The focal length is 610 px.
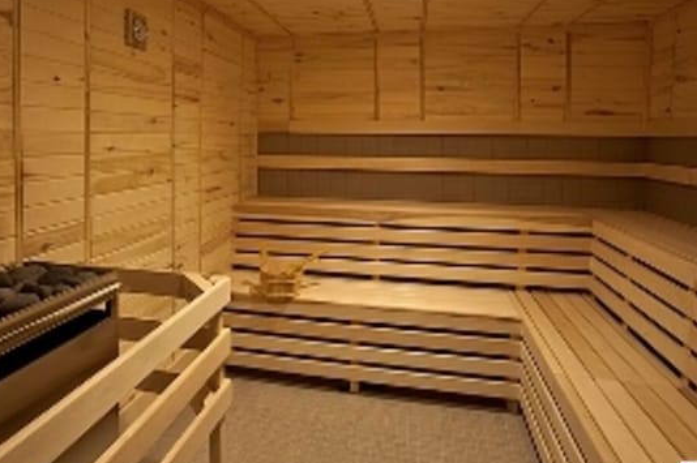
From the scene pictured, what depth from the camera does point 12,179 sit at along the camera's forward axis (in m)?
2.29

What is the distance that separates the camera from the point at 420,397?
389 centimetres

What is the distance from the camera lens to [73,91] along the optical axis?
8.71 feet

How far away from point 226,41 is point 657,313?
3.38m

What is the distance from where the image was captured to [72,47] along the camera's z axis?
8.63ft

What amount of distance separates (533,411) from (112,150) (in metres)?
2.56

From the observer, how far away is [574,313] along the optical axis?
12.4 feet

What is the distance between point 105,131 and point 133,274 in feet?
2.89

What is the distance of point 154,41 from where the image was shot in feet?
11.0

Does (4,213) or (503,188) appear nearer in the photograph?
(4,213)

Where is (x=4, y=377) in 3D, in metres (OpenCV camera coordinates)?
(-0.89, 0.38, 1.53)

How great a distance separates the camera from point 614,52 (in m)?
4.72

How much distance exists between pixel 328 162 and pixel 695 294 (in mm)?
3180

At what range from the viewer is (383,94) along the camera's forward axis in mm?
5063

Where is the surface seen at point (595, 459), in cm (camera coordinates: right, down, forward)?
(84, 78, 210)

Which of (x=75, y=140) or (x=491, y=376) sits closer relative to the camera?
(x=75, y=140)

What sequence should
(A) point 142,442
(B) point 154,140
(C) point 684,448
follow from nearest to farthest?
1. (A) point 142,442
2. (C) point 684,448
3. (B) point 154,140

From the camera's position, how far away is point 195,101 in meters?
3.95

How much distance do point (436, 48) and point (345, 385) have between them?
109 inches

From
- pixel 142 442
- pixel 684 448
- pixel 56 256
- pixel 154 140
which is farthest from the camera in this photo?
pixel 154 140

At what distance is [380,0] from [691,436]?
9.94ft

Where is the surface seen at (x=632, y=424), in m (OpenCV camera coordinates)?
(1.04, 0.71, 2.28)

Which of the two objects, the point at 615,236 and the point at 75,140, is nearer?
the point at 75,140
